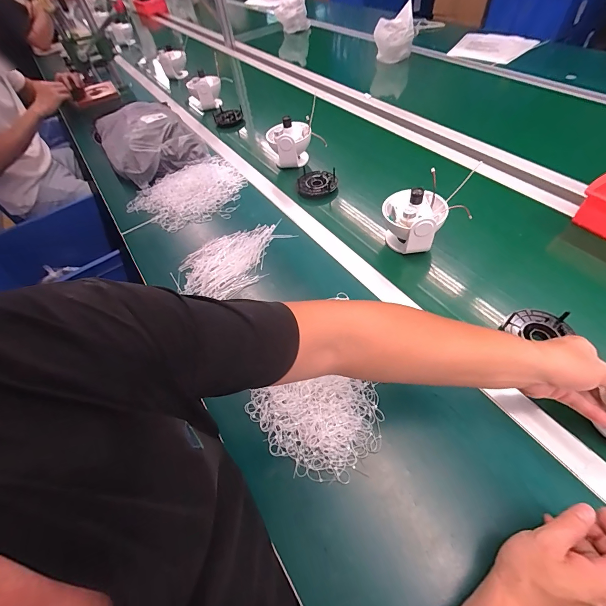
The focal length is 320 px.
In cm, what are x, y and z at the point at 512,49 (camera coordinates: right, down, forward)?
(76.6, -92.8, 116.2)

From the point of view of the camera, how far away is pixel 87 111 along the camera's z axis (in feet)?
3.93

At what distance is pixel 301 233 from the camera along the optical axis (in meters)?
0.71

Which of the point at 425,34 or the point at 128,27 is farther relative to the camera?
the point at 128,27

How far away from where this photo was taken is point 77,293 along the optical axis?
0.22 meters

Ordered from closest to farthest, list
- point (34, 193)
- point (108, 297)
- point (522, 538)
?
point (108, 297) < point (522, 538) < point (34, 193)

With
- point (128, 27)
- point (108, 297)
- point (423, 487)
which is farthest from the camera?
point (128, 27)

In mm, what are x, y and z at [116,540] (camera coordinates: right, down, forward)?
(-106, 135, 181)

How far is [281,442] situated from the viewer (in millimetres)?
442

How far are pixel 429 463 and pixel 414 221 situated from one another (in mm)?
387

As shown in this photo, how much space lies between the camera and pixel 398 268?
0.67m

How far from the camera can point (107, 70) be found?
1.41m

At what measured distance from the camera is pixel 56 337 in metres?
0.19

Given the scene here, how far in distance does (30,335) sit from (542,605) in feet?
1.49

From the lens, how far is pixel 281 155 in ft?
2.72

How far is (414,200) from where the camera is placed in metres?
0.58

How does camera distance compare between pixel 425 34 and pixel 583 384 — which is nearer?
pixel 583 384

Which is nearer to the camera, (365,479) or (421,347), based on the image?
(421,347)

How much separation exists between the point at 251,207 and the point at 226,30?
1601mm

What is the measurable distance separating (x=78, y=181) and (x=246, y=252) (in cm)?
100.0

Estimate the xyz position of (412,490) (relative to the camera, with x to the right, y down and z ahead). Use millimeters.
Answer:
(137, 236, 399)

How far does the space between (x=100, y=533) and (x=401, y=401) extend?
1.266 ft

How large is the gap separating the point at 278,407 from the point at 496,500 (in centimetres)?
29.4
